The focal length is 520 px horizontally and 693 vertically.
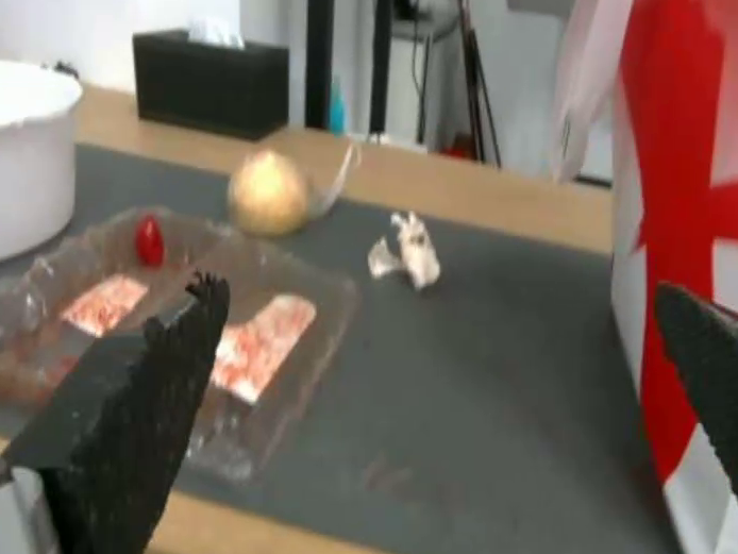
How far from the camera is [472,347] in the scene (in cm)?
41.3

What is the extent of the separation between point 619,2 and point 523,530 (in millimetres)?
220

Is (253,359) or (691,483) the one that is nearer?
(691,483)

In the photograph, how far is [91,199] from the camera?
0.574m

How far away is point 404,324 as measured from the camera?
1.411 feet

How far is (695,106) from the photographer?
0.795 ft

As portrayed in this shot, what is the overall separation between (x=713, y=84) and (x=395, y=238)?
1.168 ft

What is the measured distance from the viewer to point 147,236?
0.457 meters

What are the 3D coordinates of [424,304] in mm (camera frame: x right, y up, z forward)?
(50, -18, 457)

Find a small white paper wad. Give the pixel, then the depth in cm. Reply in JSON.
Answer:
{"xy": [411, 252], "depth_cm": 47.8}

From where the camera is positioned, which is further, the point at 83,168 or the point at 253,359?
the point at 83,168

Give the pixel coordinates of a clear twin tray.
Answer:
[160,285]

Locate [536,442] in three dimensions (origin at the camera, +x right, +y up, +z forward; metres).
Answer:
(0.111, -0.082, 0.332)

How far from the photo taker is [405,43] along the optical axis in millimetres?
1884

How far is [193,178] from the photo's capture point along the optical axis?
25.52 inches

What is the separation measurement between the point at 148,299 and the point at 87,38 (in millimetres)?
734

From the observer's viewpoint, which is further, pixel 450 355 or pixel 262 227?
pixel 262 227

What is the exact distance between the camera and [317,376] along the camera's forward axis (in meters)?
0.367

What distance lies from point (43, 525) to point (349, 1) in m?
1.455

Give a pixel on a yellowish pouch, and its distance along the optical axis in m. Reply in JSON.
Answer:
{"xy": [270, 191], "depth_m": 0.521}
